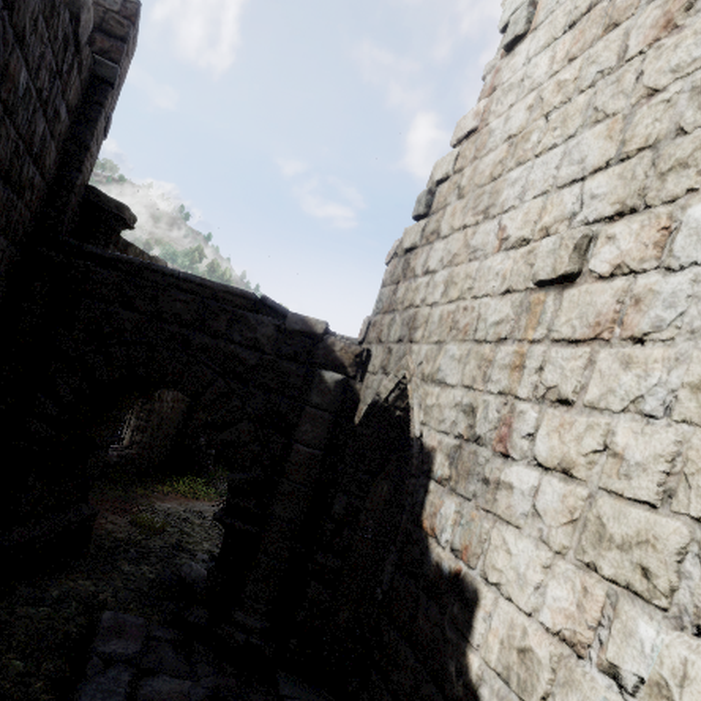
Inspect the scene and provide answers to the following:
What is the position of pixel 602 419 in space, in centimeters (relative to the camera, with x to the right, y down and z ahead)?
(139, 40, 299)

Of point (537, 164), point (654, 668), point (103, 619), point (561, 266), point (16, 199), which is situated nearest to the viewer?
point (654, 668)

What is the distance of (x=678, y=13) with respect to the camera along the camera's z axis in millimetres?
3621

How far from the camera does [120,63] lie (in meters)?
7.46

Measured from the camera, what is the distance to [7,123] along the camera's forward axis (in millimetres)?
4408

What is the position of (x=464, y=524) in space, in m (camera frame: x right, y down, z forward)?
(0.82, 1.30, 3.78)

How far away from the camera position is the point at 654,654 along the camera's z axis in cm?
227

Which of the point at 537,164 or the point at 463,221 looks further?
the point at 463,221

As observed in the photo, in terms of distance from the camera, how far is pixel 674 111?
3.33m

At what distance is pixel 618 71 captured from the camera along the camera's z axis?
4.00m

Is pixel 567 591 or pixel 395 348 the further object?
pixel 395 348

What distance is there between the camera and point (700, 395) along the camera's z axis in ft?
8.28

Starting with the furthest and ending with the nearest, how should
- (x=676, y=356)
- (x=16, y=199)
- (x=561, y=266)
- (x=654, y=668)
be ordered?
(x=16, y=199), (x=561, y=266), (x=676, y=356), (x=654, y=668)

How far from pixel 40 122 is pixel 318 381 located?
437cm

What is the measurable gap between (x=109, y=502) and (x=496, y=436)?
1124 cm

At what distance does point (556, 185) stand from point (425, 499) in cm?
274

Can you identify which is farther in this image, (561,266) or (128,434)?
(128,434)

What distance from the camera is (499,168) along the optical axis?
5.23 meters

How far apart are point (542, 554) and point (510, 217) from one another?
2908mm

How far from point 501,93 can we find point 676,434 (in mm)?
4503

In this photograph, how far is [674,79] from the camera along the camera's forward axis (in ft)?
11.2

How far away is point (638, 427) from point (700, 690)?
3.86 ft

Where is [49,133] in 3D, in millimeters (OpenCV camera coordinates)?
(-3686, -2632, 5944)
